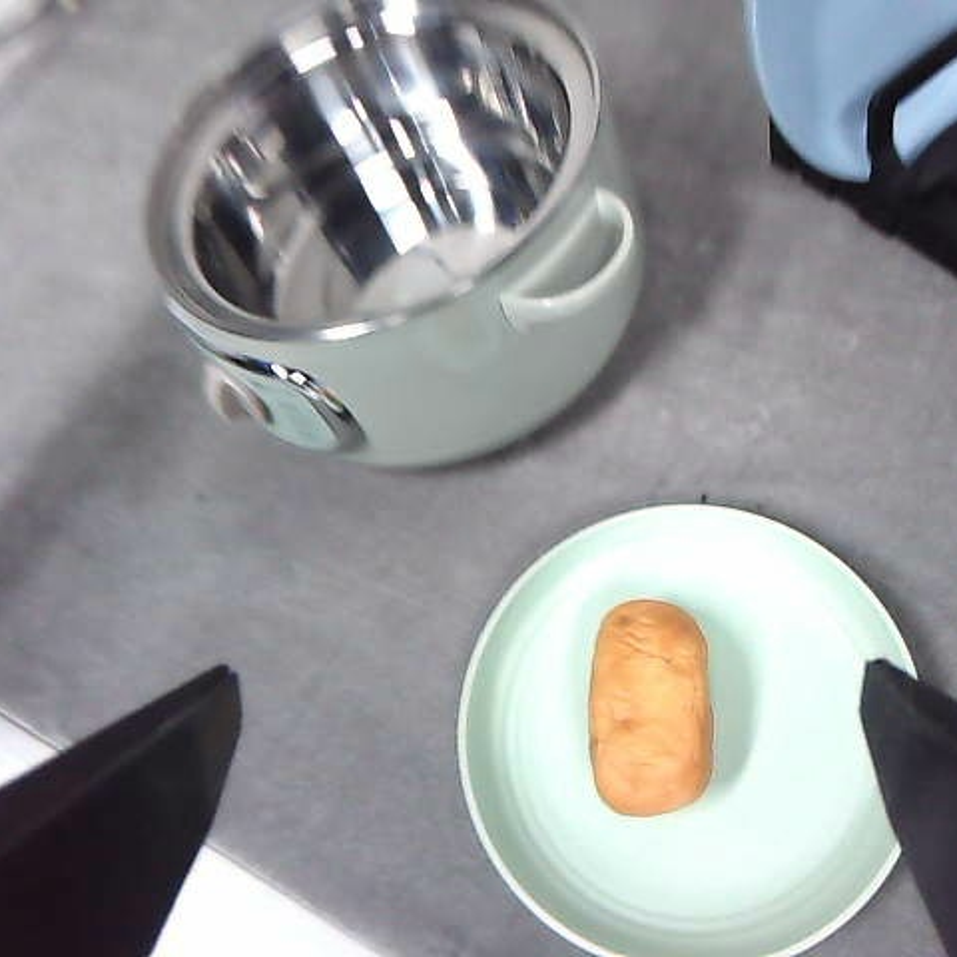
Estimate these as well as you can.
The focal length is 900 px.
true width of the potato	5 centimeters.
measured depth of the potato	37 centimeters.
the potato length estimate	9 centimeters.
